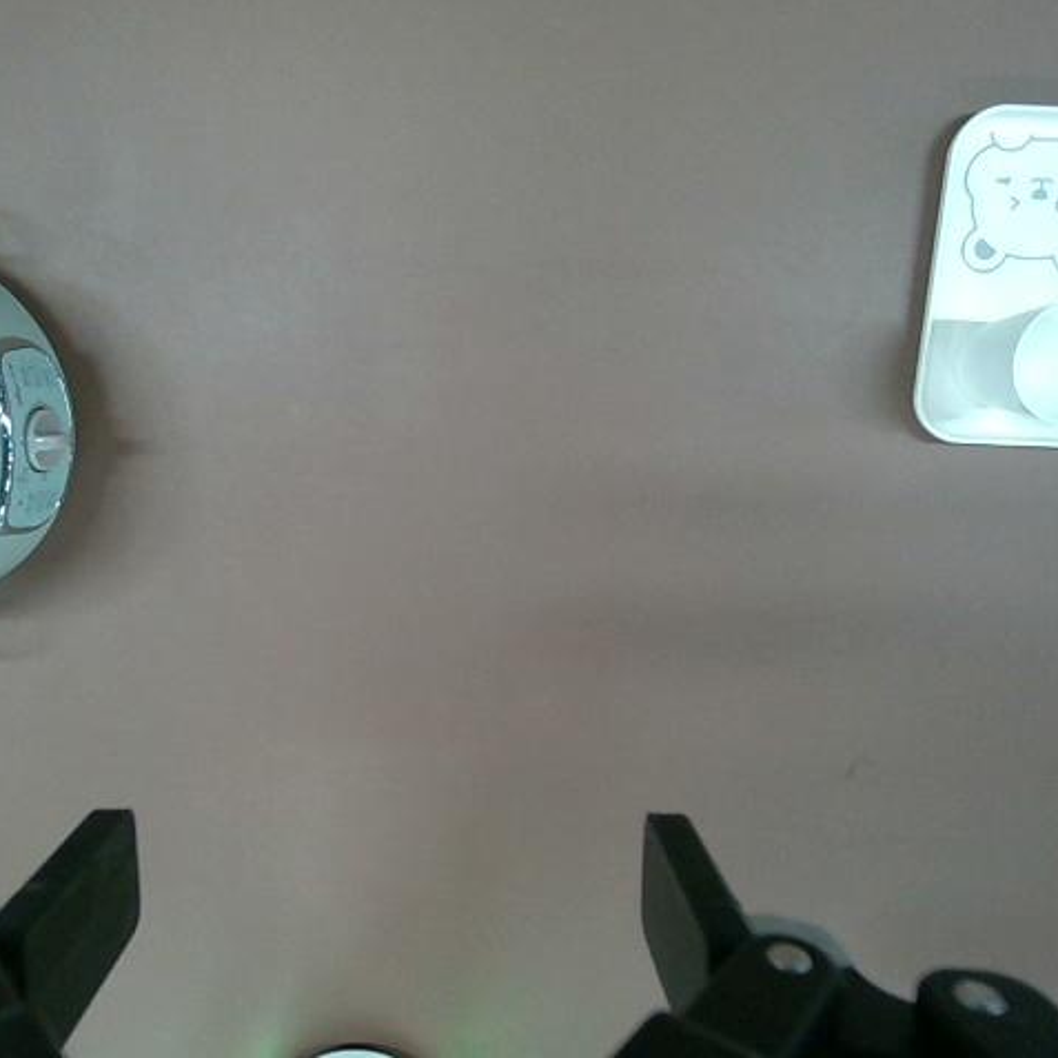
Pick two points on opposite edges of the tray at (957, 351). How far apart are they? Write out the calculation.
True span ≈ 22.5 cm
Edge pixels: (1030, 105), (1030, 444)
Span in the image = 444 − 105 = 339 px
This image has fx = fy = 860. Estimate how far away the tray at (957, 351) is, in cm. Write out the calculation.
Distance = focal length × true span ÷ span in the image = 860 × 22.5 ÷ 339 = 57.1 cm
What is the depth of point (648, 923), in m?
0.147
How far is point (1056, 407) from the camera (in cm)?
53.0
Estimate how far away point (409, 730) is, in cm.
65.5
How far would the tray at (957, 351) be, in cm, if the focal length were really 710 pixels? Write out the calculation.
Distance = focal length × true span ÷ span in the image = 710 × 22.5 ÷ 339 = 47.1 cm
